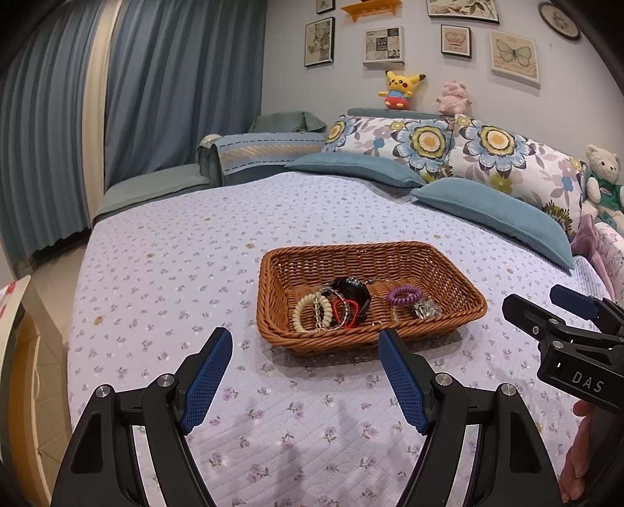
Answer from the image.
How far is the surface at [338, 80] from the surface at [169, 136] in inches? Round it. Number only.

59

How far is the surface at [489, 233] from the surface at [374, 255] in inches? Round it. Number only.

20

How far is the surface at [270, 318] from the surface at [346, 164] in inches? Round it. Number only.

33

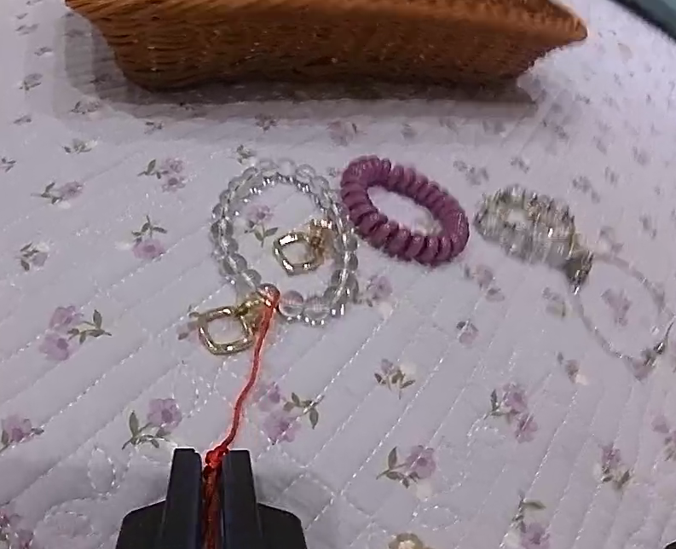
How far is the surface at [536, 484] from the surface at [262, 42] in inches? Round it. Number only.

8

How far is the surface at [619, 100] from the surface at [500, 253] in inches? Round it. Number only.

11

How far is the surface at [152, 232] from the surface at [326, 268] in inches? Round it. Number only.

2

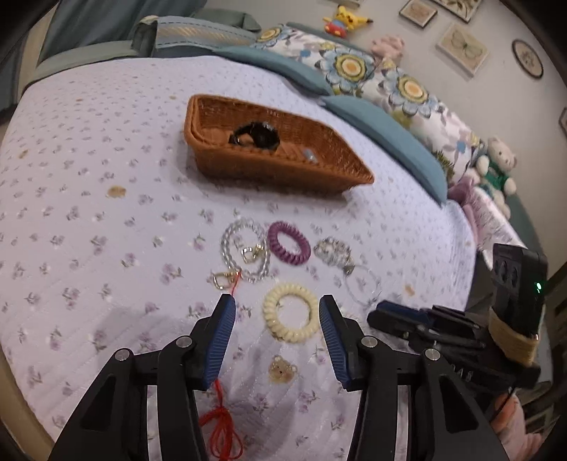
How far is the surface at [291, 394] from the surface at [183, 251] in inches? Round it. Number only.

6

How far is the surface at [342, 116] from the surface at [124, 277] in inches? Round it. Number only.

34

How far is the surface at [388, 91] from the surface at [257, 328] in inches? Round it. Number only.

43

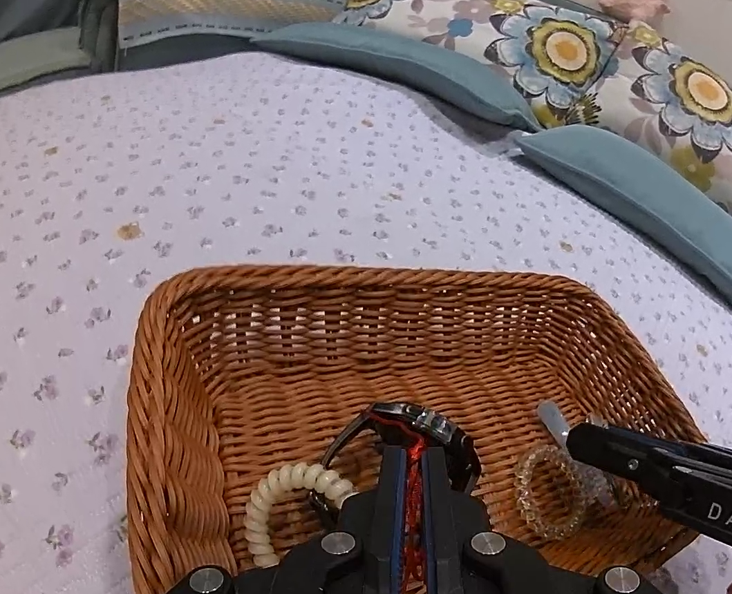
How far is the surface at [267, 493] from the surface at [344, 554] in inches? Round it. Number only.

3

How far is the surface at [608, 265] from the surface at [285, 166] in inches? Round it. Number only.

16

How far is the surface at [175, 178] from the surface at [371, 193] in inches? Round it. Number only.

8

